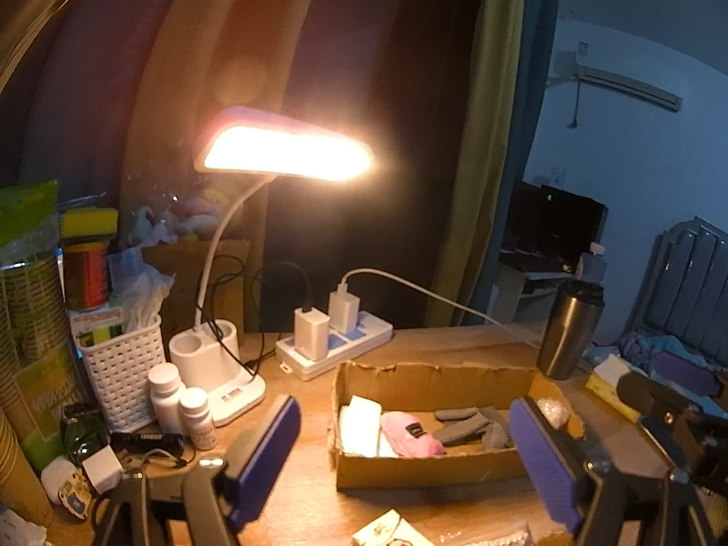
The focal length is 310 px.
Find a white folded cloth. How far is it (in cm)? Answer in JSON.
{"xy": [358, 427], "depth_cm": 29.8}
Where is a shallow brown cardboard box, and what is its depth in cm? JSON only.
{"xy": [429, 468], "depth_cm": 24.6}
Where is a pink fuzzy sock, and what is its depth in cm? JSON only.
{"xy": [409, 435], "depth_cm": 29.2}
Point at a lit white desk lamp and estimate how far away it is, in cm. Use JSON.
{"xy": [284, 150], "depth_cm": 16.4}
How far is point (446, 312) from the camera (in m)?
1.097
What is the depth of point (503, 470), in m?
0.278
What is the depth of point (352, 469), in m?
0.235
